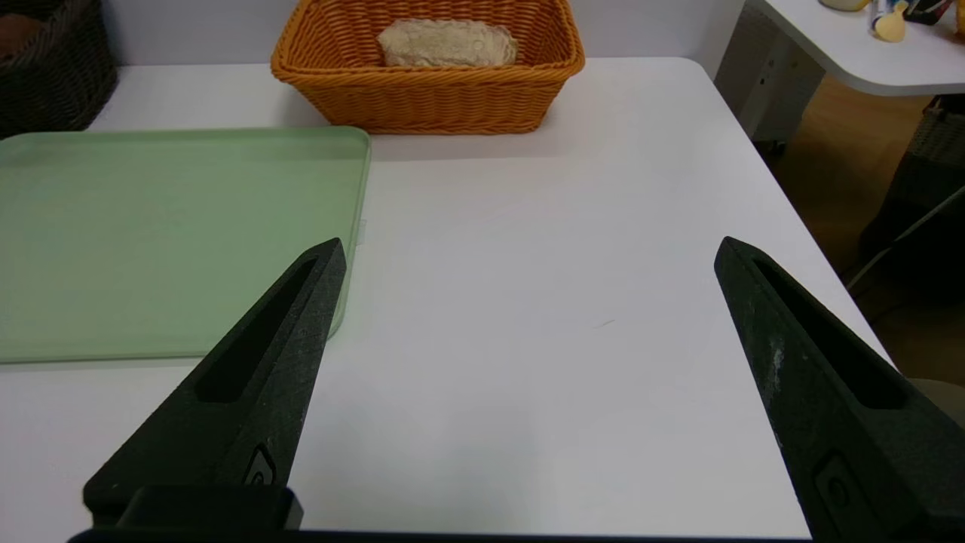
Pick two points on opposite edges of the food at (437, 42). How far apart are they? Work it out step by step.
Physical size: about 15.7 cm
Opposite edges: (377, 41), (518, 45)
Apparent size = sqrt((518 - 377)^2 + (45 - 41)^2) = 141 px
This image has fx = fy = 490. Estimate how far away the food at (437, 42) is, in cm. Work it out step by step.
Depth = focal length * physical size / apparent size = 490 * 15.7 / 141 = 54.6 cm
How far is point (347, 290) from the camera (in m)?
0.390
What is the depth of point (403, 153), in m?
0.503
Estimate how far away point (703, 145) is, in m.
0.517
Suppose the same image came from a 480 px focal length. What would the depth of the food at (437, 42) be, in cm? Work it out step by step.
Depth = focal length * physical size / apparent size = 480 * 15.7 / 141 = 53.4 cm
